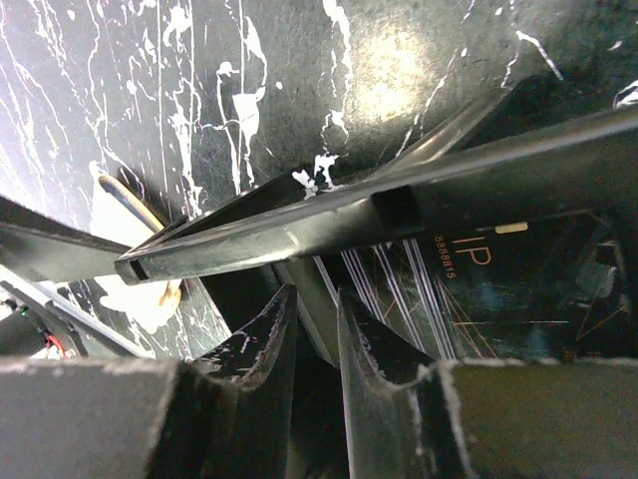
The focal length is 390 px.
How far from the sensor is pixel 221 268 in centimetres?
9.8

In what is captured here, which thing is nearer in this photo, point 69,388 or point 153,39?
point 69,388

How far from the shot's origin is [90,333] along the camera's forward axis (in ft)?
1.490

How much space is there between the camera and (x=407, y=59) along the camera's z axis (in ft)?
0.402

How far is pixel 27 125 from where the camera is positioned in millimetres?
290

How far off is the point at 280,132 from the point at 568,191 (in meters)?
0.129

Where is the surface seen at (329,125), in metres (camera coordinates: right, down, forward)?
(0.002, -0.045, 0.149)

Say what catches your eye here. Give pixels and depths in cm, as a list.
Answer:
- dark card (478,289): 14.2 cm

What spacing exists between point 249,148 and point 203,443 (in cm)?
14.5

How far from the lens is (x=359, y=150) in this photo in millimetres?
147

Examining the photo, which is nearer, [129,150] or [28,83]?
[129,150]

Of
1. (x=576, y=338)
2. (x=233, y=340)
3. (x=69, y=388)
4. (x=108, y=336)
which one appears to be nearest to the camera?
(x=69, y=388)

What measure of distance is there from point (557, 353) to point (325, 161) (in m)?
0.111

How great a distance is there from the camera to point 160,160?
21.9 centimetres

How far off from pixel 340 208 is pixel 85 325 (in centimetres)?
49.2

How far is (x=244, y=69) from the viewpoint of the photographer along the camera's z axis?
15.8cm

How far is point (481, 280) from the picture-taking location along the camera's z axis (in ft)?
0.460

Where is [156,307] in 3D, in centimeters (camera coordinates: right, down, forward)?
(-11.7, 4.5, 27.3)
